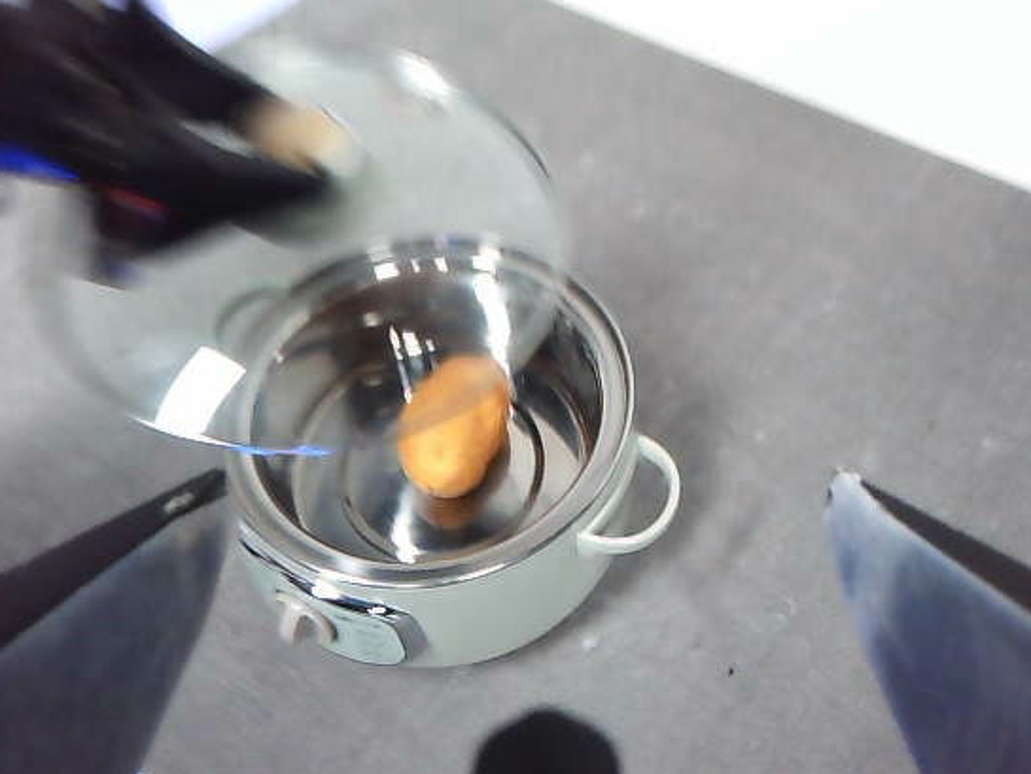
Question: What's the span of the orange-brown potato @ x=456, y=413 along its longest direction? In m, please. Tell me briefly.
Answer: Along its longest axis, the orange-brown potato @ x=456, y=413 measures 0.091m.

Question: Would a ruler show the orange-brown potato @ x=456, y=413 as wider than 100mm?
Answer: no

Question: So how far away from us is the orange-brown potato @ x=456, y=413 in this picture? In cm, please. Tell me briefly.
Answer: The camera is separated from the orange-brown potato @ x=456, y=413 by 51.3cm.

